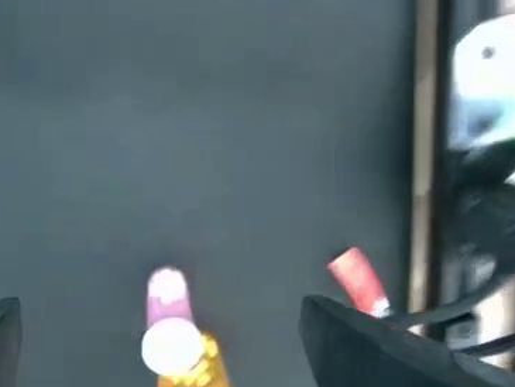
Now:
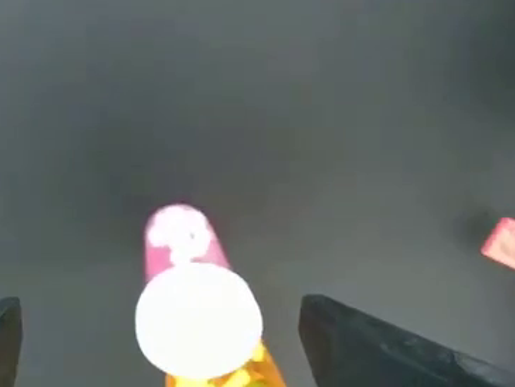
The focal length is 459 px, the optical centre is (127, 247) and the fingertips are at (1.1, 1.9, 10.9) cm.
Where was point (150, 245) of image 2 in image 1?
[149, 295]
